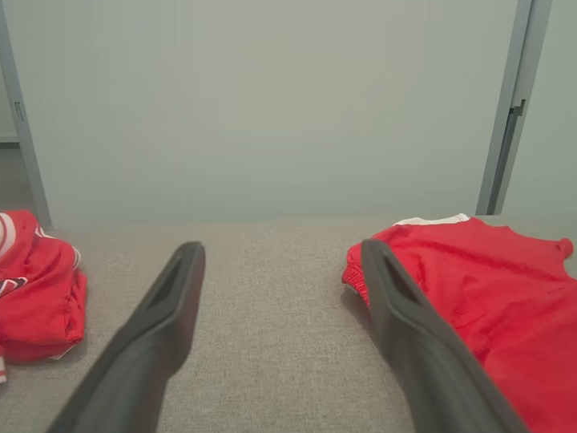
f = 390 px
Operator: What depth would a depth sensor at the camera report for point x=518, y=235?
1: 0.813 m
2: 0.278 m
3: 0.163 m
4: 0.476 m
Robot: 4: 0.476 m
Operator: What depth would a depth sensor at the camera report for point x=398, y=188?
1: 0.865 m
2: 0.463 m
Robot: 1: 0.865 m
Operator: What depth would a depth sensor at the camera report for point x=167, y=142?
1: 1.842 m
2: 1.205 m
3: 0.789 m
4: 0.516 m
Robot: 3: 0.789 m
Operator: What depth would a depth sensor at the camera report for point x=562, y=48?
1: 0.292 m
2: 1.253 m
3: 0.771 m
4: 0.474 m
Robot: 3: 0.771 m
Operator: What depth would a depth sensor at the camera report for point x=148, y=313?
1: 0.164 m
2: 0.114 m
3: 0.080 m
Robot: 3: 0.080 m
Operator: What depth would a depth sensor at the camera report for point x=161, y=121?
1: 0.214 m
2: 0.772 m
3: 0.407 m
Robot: 2: 0.772 m
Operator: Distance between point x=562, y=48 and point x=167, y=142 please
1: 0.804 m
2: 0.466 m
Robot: 1: 0.804 m
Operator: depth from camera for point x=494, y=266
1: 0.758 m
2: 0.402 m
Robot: 2: 0.402 m
